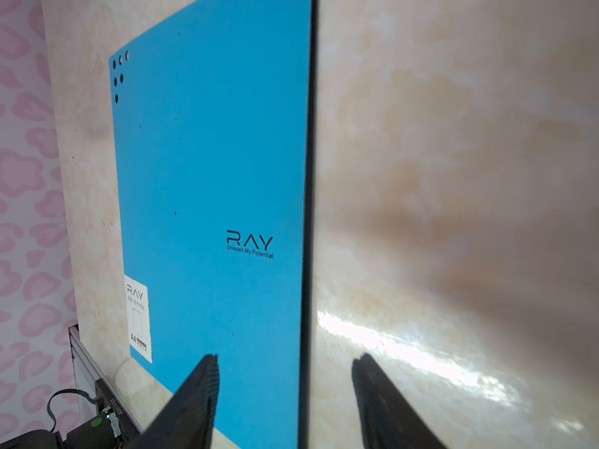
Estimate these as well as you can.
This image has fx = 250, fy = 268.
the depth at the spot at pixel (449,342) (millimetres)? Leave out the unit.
117
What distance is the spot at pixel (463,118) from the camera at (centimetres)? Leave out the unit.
10.5
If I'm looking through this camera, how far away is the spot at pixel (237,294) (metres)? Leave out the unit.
0.180
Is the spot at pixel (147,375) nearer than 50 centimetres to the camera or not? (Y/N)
Y
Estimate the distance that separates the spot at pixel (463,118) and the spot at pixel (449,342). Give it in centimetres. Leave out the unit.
9.0
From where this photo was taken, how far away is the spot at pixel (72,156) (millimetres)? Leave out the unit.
420
